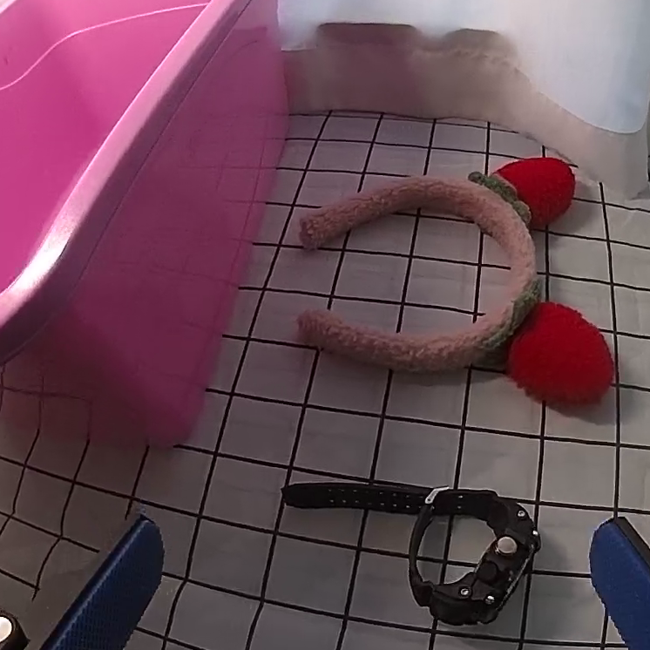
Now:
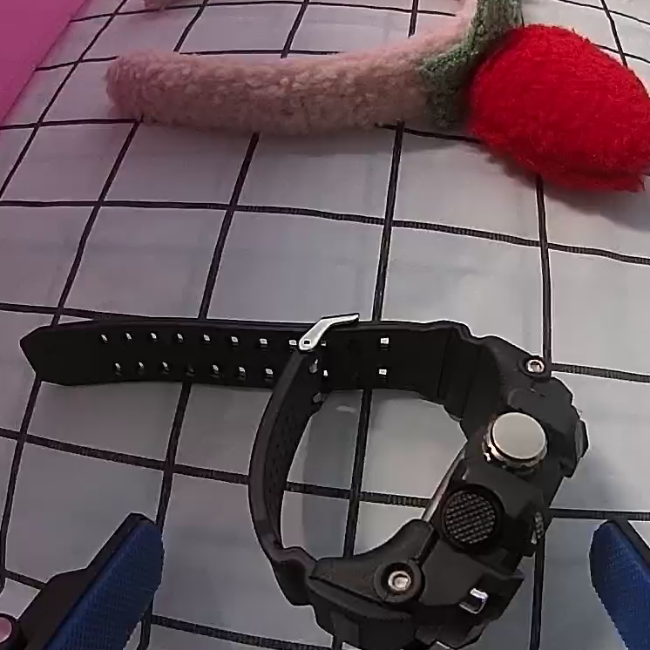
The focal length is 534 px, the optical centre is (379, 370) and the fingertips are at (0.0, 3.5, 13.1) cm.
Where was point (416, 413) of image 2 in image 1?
[473, 526]
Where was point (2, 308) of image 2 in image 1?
[249, 461]
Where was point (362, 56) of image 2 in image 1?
[451, 334]
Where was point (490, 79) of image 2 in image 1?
[519, 347]
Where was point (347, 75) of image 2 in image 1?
[443, 351]
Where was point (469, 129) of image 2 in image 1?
[507, 371]
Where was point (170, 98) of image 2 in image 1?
[344, 349]
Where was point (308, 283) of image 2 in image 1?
[423, 461]
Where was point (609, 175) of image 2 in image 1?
[579, 402]
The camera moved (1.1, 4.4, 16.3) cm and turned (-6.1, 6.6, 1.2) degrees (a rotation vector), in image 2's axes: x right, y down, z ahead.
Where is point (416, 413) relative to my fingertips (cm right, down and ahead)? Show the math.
Match in image 1: (473, 526)
Lens distortion: too large to triangulate
Depth by eye ≈ 13.6 cm
Right of the camera = (x − centre x) × depth / focal length = (416 − 379) × 13.6 / 534 = 0.9 cm
Down from the camera = (y − centre y) × depth / focal length = (413 − 370) × 13.6 / 534 = 1.1 cm
From the fingertips = (right, down, depth) − fingertips = (0.9, 1.1, 13.6) − (0.0, 3.5, 13.1) = (0.9, -2.4, 0.5) cm
Between the fingers? no
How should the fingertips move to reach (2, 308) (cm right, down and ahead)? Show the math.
Match in image 1: (249, 461)
Lens distortion: too large to triangulate
Depth by eye ≈ 13.9 cm
Right of the camera ≈ -12.1 cm
Down from the camera ≈ -2.0 cm
From the fingertips = (right, down, depth) − fingertips = (-12.1, -2.0, 13.9) − (0.0, 3.5, 13.1) = (-12.1, -5.5, 0.8) cm
Between the fingers? no
